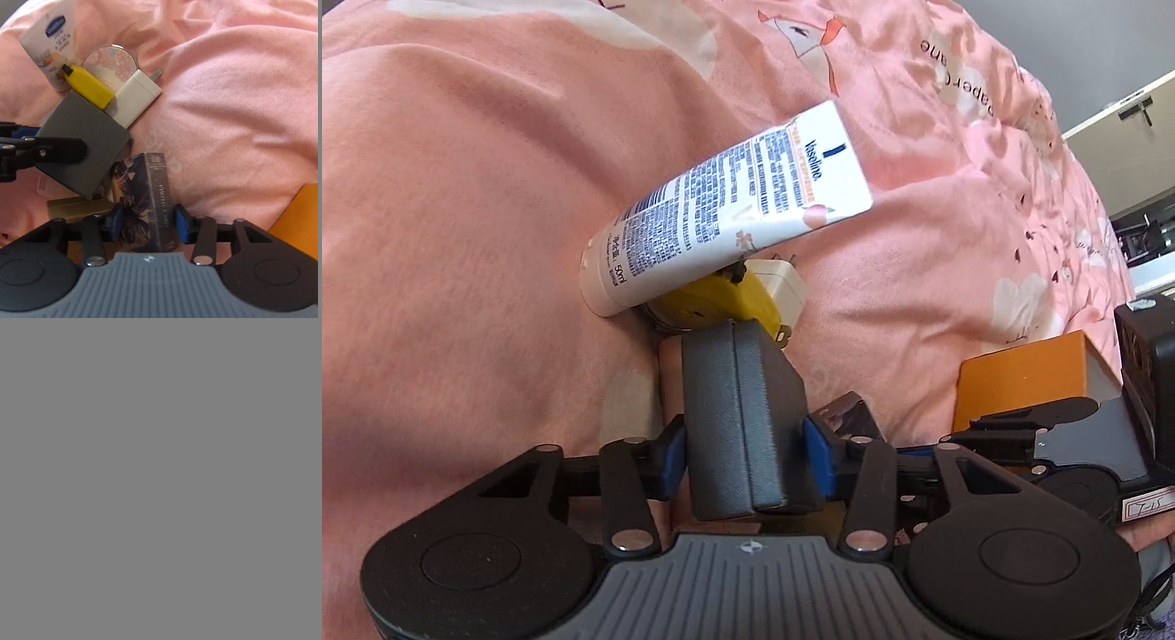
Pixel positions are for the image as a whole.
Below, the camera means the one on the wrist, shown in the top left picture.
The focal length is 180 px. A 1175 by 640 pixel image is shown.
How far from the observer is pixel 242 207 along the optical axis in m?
0.139

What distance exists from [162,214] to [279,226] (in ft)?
0.341

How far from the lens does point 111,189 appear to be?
0.558 feet

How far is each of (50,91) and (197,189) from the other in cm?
18.6

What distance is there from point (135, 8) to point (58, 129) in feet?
0.518

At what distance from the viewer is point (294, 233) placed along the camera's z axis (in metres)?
0.099

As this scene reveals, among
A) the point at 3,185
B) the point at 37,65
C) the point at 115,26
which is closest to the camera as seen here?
the point at 37,65

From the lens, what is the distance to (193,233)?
9.4 cm

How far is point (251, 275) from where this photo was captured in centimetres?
4.4

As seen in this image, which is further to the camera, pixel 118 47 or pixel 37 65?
pixel 118 47

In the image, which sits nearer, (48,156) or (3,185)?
(48,156)

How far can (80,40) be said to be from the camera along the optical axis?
0.165 meters

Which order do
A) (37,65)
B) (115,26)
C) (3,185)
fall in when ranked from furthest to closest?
(115,26) → (3,185) → (37,65)

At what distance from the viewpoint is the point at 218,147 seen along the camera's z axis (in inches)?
5.71

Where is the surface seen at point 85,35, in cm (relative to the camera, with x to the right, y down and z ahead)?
(-8.2, -14.4, 16.3)

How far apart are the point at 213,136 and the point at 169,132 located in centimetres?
3.8

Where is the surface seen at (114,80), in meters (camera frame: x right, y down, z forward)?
(-0.049, -0.088, 0.188)

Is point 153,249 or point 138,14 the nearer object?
point 153,249

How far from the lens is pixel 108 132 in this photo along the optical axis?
0.153 metres

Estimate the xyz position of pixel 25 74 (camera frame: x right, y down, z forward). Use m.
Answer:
(-0.145, -0.095, 0.148)

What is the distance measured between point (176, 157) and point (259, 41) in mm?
129

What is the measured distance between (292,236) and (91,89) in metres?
0.201

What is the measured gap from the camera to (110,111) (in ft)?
0.557
